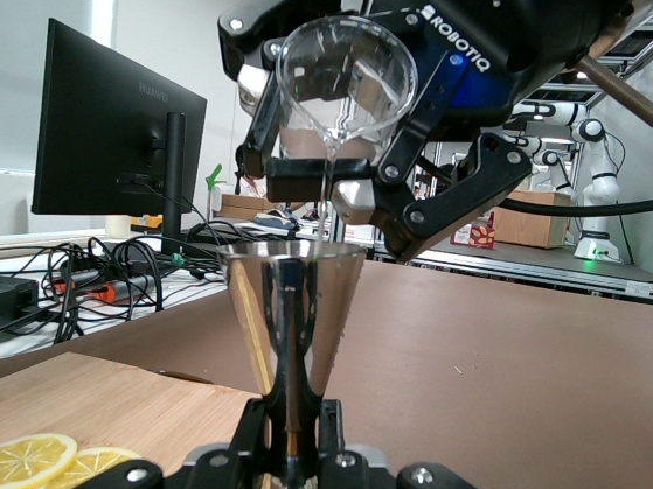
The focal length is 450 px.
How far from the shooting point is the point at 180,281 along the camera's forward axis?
0.872 meters

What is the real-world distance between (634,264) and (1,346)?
2.620 metres

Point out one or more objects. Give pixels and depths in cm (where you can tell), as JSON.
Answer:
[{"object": "metal jigger", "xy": [291, 319], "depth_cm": 11.7}, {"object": "clear glass beaker", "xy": [346, 77]}]

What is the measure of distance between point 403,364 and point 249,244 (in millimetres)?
467

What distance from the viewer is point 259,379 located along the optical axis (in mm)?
130

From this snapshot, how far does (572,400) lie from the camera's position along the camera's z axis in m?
0.498

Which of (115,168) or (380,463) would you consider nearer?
(380,463)

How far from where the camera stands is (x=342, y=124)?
0.178 m

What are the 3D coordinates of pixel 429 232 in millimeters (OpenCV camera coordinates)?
(37, -4, 165)

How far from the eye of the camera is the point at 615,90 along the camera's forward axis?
0.690ft

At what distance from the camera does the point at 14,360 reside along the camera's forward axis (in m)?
0.432

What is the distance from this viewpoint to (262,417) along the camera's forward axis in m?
0.147

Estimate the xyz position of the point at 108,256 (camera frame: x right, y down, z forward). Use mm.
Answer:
(-365, 20, 748)

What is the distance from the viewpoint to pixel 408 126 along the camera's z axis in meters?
0.179

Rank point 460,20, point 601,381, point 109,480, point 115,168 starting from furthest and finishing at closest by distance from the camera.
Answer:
1. point 115,168
2. point 601,381
3. point 460,20
4. point 109,480

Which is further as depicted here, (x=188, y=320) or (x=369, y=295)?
(x=369, y=295)

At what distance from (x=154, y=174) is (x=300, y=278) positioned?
1038 mm

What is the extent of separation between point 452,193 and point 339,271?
0.243ft
